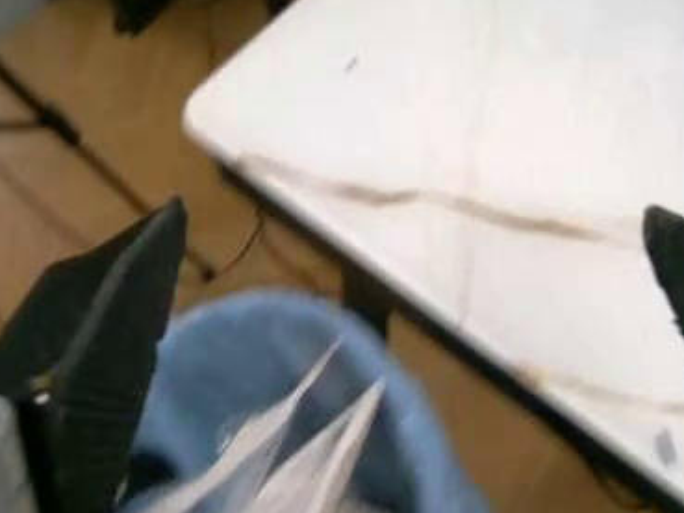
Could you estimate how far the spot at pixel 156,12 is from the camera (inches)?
82.9 inches
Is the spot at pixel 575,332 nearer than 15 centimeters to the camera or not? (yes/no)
no
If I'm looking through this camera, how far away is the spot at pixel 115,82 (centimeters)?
191.6 centimeters
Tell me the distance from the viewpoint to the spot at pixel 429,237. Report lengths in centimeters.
32.5 centimeters
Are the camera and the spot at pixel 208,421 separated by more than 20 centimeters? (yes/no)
yes
